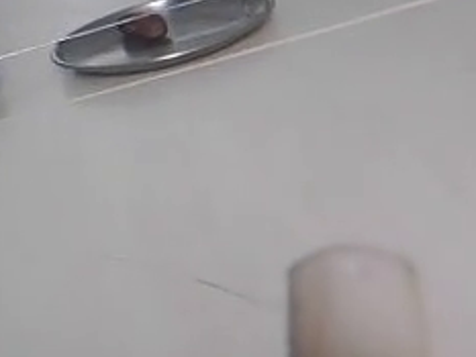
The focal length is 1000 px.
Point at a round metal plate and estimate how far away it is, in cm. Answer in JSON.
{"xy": [205, 21], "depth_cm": 91.1}
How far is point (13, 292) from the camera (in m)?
0.55
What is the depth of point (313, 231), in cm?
53.9
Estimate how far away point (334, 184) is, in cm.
58.2
